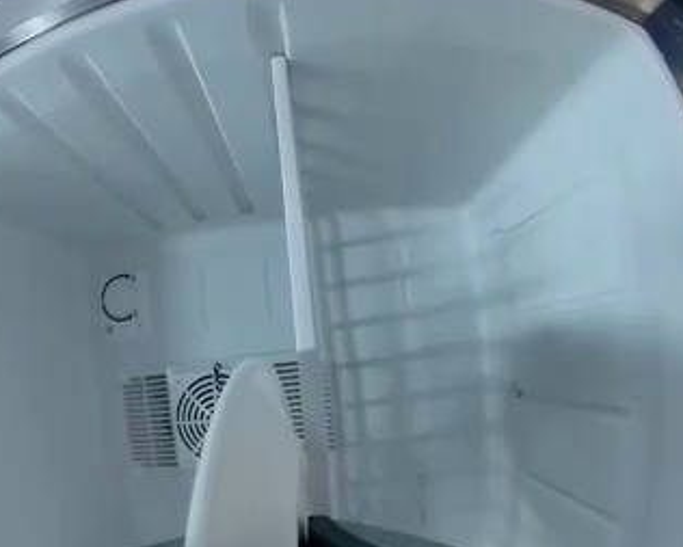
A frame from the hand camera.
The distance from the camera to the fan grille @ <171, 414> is 9.8 in.
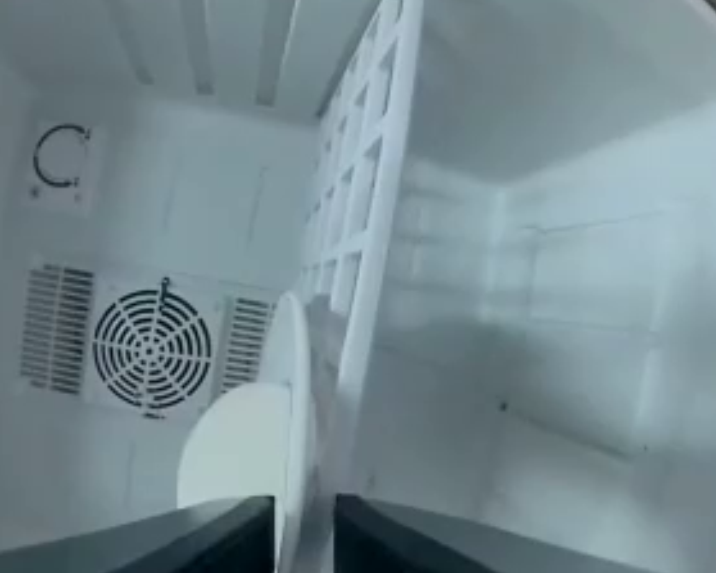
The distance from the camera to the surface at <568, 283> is 9.6 in.
